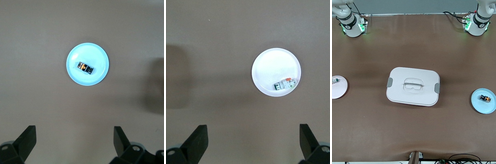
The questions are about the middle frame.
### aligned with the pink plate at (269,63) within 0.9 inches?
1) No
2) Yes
1

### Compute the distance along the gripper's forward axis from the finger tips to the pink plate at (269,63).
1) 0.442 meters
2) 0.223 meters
1

